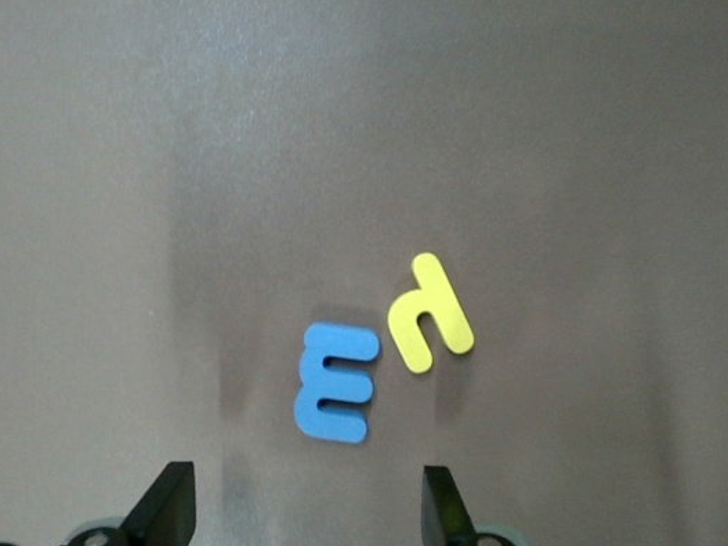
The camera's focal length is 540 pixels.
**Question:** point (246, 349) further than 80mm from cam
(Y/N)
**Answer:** Y

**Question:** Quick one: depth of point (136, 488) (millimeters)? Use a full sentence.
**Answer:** The camera is separated from point (136, 488) by 174mm.

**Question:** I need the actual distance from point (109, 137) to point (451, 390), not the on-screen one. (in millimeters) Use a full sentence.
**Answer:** Between point (109, 137) and point (451, 390), the distance is 136mm.

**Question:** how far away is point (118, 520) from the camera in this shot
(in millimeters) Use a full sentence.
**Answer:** The distance from the camera to point (118, 520) is 174mm.

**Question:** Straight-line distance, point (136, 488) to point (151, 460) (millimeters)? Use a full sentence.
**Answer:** The Euclidean distance from point (136, 488) to point (151, 460) measures 11mm.

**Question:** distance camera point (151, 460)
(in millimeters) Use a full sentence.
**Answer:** Point (151, 460) has a depth from the camera of 174mm.

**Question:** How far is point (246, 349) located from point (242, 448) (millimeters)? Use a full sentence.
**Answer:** The distance of point (246, 349) from point (242, 448) is about 34mm.

